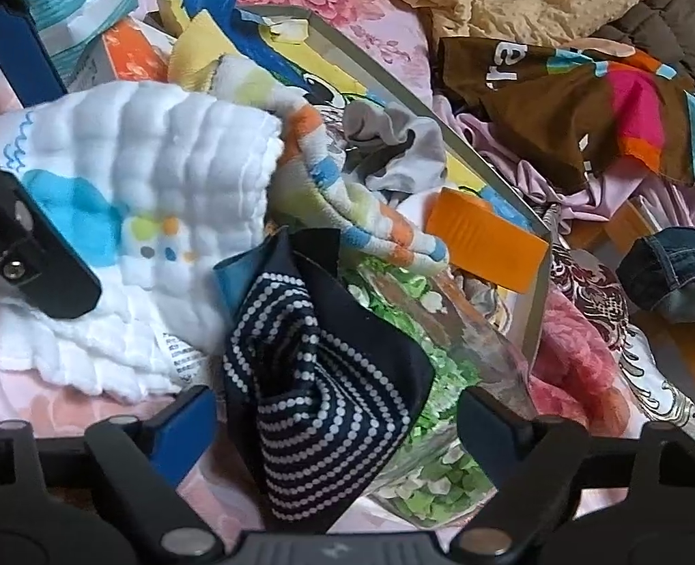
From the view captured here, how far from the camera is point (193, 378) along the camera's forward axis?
0.543 ft

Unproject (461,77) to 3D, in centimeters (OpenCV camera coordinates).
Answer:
(17.6, -31.4, 72.3)

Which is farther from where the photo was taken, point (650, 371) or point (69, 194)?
point (650, 371)

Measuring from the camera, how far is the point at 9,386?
0.369ft

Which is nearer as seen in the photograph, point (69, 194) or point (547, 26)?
point (69, 194)

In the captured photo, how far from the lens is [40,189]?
15.2cm

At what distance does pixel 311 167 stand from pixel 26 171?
10.8 centimetres

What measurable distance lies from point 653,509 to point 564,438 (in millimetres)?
29

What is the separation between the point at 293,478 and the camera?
0.147 metres

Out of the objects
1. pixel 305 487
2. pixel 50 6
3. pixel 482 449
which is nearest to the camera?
pixel 482 449

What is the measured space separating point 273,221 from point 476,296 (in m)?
0.164

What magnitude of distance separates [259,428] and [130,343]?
50mm

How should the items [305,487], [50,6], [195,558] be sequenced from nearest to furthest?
[195,558]
[305,487]
[50,6]

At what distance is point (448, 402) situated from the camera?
8.42 inches

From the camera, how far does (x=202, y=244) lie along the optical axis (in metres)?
0.167

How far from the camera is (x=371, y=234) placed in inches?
7.93

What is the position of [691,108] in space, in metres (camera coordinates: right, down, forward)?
(0.528, -0.261, 0.611)

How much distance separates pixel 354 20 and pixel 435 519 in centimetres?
66.9

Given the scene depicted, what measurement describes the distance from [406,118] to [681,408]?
0.338 meters

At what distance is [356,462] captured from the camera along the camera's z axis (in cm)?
14.6

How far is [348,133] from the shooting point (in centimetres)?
32.5

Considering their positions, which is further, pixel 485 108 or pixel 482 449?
pixel 485 108

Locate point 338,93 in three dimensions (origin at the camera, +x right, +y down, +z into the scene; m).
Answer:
(-0.009, -0.183, 0.471)
